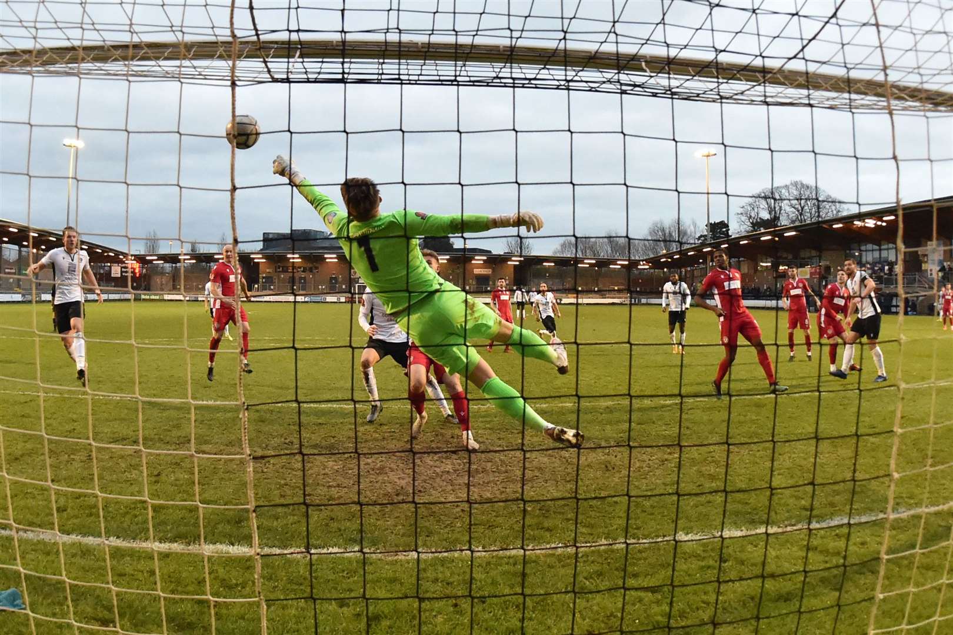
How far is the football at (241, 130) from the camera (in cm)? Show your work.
Endpoints: (243, 114), (243, 150)
Physical size ≈ 17.9 cm
Apparent size = 150 - 114 = 36 px
Focal length ≈ 650 px
Depth = focal length * physical size / apparent size = 650 * 17.9 / 36 = 323.2 cm
